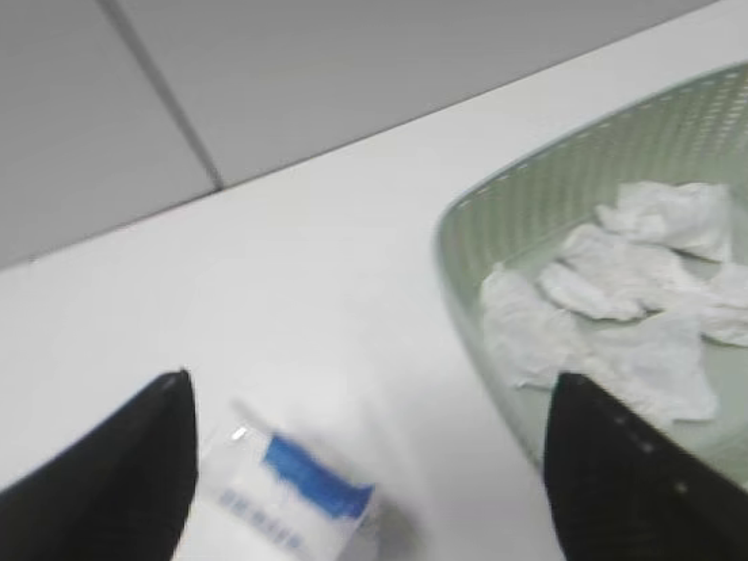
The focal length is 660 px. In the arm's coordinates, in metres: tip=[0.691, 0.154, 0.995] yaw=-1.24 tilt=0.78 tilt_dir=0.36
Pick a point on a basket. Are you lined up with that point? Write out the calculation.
Basket: pixel (716, 129)
Going straight down, the gripper lands at: (375, 483)
Offset right in the image ≈ 0.172 m
Offset up in the image ≈ 0.176 m
Image right, in the arm's axes = (cos(yaw), sin(yaw)) = (cos(-1.24), sin(-1.24)) = (0.325, -0.946)
Image up, in the arm's axes = (-sin(yaw), cos(yaw)) = (0.946, 0.325)
Move = offset right × image right + offset up × image up = 0.172 × (0.325, -0.946) + 0.176 × (0.946, 0.325) = (0.222, -0.106) m
Goal = tip + move = (0.691, 0.154) + (0.222, -0.106) = (0.913, 0.048) m
Distance to move = √(0.222² + (-0.106)²) = 0.246 m
Lined up (within 0.02 m)? 0.246 ≥ 0.02, so no
